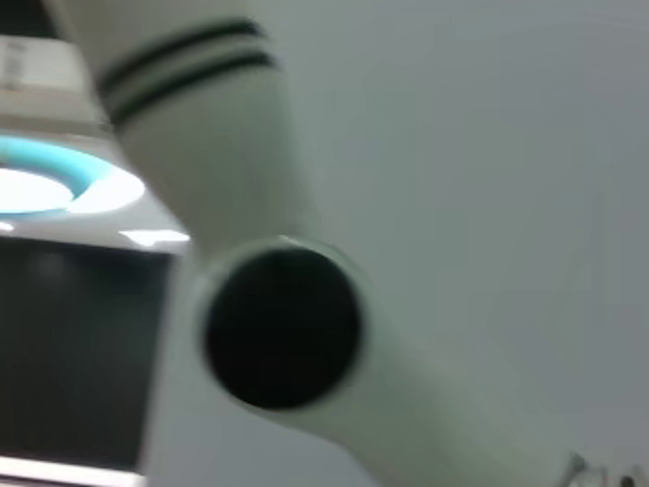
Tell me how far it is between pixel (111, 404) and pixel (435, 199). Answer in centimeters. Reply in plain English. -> That's roughly 344.3 centimeters.
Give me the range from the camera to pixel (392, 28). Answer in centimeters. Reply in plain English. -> Maybe 73.7 centimeters.
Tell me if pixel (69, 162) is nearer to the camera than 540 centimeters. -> yep
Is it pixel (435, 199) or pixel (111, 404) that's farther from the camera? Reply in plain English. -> Pixel (111, 404).
